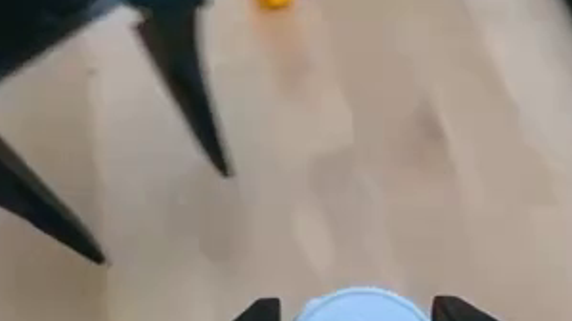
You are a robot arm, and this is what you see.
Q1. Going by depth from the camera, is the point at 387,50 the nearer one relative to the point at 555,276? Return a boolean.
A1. false

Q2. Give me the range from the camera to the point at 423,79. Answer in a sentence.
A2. It's 36 cm away.

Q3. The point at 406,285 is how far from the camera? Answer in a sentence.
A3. Its depth is about 30 cm.

